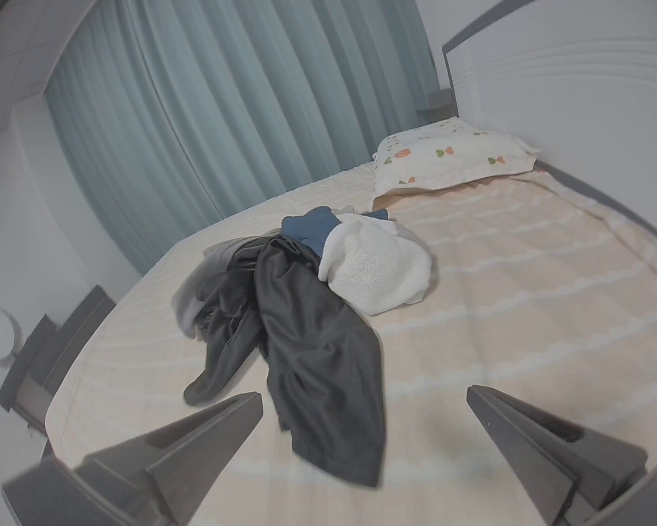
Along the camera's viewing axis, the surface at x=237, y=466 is 18.2 cm out.
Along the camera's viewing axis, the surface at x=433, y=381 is 18.1 cm out.
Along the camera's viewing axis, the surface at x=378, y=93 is 115.3 cm out.
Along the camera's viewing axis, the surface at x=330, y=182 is 100.2 cm out.
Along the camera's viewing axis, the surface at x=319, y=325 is 28.0 cm out.
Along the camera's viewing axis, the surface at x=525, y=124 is 39.5 cm out.
